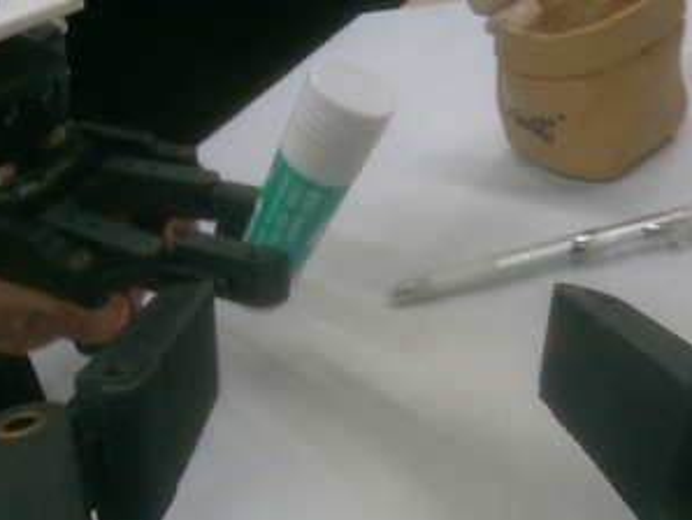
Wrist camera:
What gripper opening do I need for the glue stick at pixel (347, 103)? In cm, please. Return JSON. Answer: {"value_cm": 2.4}
